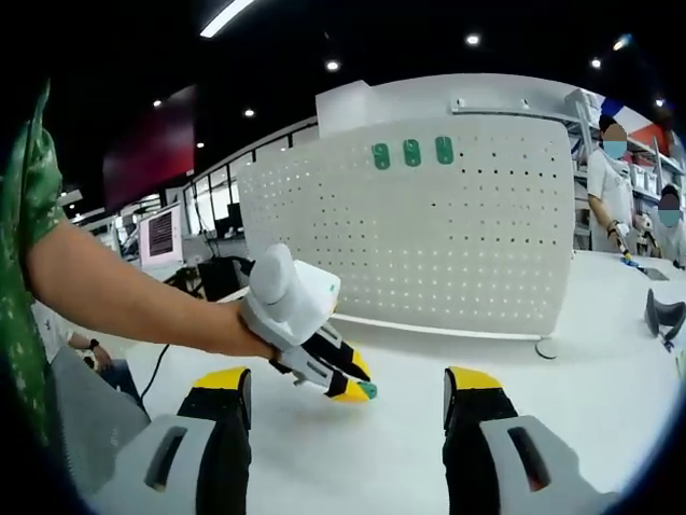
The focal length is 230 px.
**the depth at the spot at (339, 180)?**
From where the picture was taken, the spot at (339, 180) is about 39.5 centimeters away.

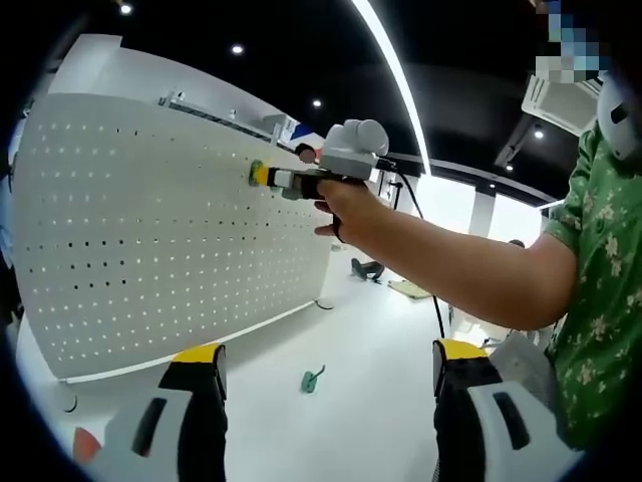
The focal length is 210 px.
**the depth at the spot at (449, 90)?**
From where the picture was taken, the spot at (449, 90) is about 188.6 centimeters away.

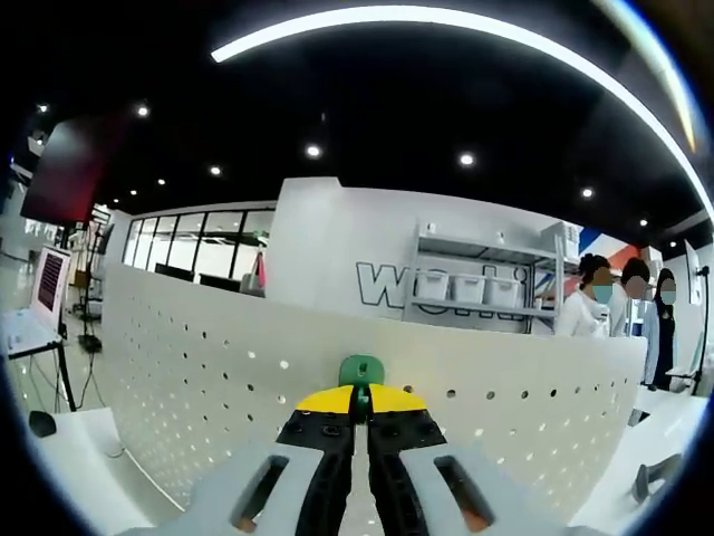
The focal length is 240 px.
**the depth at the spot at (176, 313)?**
From where the picture was taken, the spot at (176, 313) is about 16.2 centimeters away.

